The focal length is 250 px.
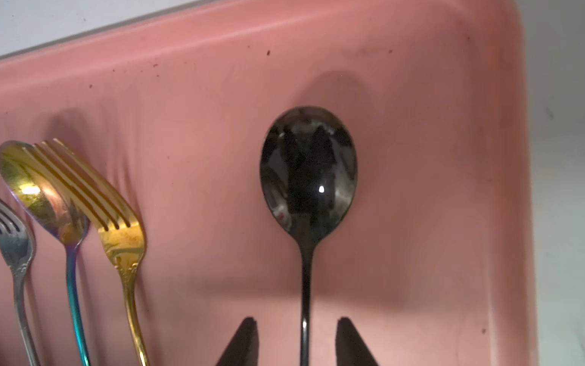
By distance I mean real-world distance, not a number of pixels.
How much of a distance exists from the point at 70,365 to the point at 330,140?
198 millimetres

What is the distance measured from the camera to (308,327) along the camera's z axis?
12.0 cm

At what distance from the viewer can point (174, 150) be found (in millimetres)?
128

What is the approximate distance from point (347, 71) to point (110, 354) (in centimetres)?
19.1

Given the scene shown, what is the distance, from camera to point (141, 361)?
0.452 feet

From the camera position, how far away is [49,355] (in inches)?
6.14

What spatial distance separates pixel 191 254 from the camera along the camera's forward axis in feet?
0.428

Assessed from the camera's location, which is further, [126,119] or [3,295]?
[3,295]

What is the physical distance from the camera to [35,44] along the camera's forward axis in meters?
0.143

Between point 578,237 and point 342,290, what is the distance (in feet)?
0.309

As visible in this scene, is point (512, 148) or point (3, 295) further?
point (3, 295)

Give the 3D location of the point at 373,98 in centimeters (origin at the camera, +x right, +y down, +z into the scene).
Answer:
(3.4, -3.3, 10.7)

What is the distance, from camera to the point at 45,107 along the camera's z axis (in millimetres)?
142

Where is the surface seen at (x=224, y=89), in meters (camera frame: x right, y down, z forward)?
(-0.032, -0.041, 0.120)

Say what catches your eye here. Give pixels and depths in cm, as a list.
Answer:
- silver fork (5, 228): 15.1 cm
- gold fork (120, 228): 13.1 cm
- iridescent spoon (41, 198): 12.9 cm
- pink tray (441, 39): 10.0 cm
- black spoon (309, 170): 9.2 cm

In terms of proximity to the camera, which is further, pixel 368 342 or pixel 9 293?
pixel 9 293

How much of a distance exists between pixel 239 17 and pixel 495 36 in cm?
10.2

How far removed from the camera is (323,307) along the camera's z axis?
0.119 m
